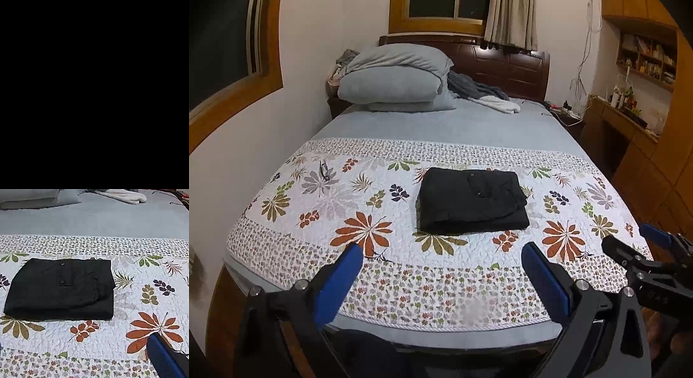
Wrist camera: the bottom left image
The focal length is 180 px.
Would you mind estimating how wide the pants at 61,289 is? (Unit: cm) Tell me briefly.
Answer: 33.1 centimeters or so.
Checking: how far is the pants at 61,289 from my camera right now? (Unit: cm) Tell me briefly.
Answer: Estimated at 55.3 centimeters.
